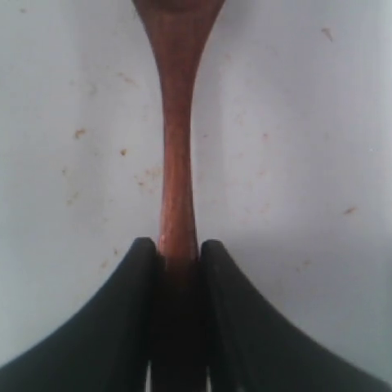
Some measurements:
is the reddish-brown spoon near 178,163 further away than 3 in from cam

Yes

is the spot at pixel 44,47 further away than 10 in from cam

No

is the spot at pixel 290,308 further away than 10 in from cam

No

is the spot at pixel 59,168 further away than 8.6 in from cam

No

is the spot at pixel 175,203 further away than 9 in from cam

No

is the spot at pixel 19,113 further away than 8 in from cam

No

